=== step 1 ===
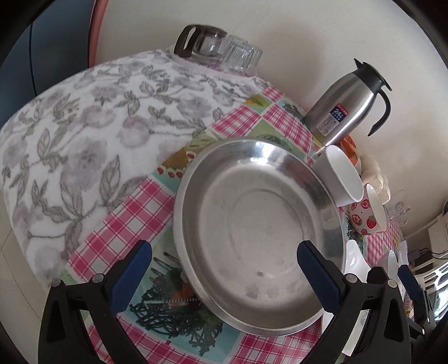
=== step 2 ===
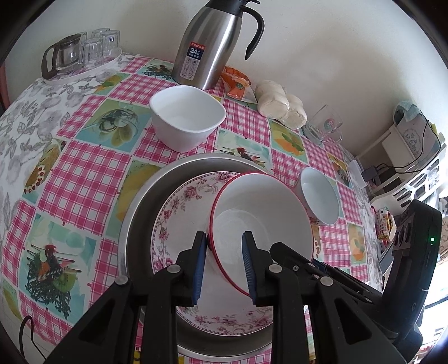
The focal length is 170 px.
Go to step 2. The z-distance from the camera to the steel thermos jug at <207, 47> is 10.7 inches.
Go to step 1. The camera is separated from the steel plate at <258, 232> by 7.5 inches.
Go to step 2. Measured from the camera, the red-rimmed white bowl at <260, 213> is 7.6 inches away.
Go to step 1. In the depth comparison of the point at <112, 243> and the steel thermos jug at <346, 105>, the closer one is the point at <112, 243>.
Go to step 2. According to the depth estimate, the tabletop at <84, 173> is 7.2 inches from the camera.
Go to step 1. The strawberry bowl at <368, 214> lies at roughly 9.3 inches from the camera.
